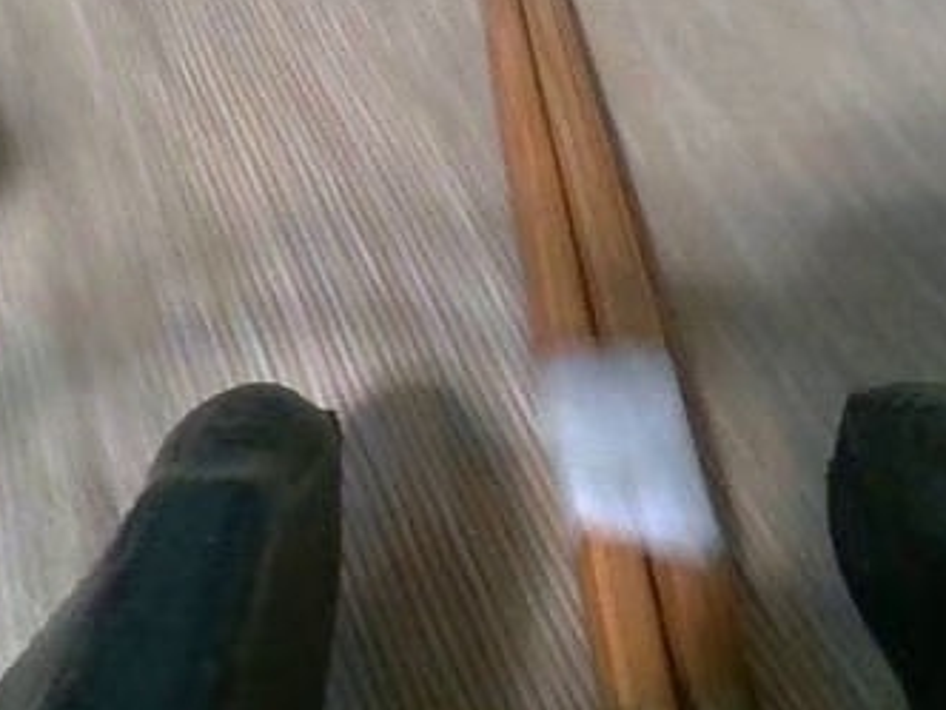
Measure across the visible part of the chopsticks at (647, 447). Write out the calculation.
Actual size: about 1.5 cm
Opposite edges: (554, 466), (700, 437)
Apparent size = sqrt((700 - 554)^2 + (466 - 437)^2) = 149 px
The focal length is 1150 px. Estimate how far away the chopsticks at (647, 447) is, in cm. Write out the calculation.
Depth = focal length * actual size / apparent size = 1150 * 1.5 / 149 = 11.6 cm
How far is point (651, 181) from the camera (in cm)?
14.0
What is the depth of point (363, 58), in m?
0.16
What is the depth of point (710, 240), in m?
0.13
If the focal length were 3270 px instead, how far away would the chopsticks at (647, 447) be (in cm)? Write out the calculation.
Depth = focal length * actual size / apparent size = 3270 * 1.5 / 149 = 32.9 cm
